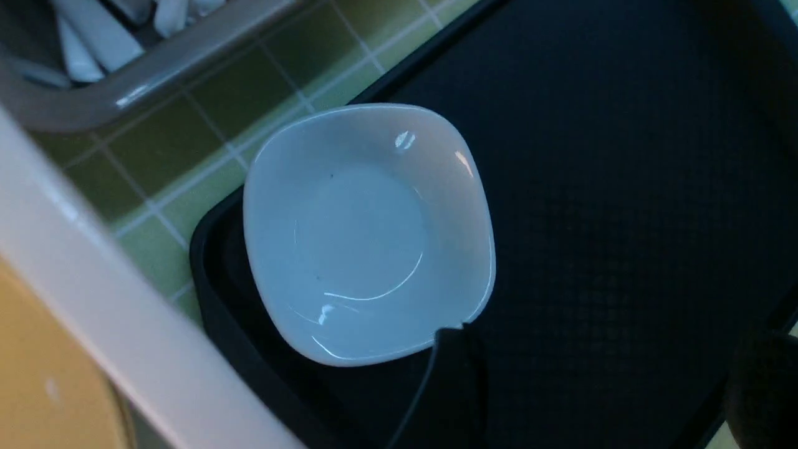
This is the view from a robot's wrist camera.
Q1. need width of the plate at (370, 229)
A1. Looks like 12.8 cm.

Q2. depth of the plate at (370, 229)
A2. 31.0 cm.

